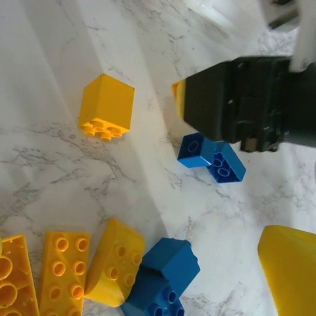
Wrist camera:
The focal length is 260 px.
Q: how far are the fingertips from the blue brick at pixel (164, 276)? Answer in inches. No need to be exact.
5 in
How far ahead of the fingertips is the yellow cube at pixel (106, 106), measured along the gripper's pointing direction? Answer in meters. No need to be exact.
0.12 m
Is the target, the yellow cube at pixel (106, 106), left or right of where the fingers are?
left
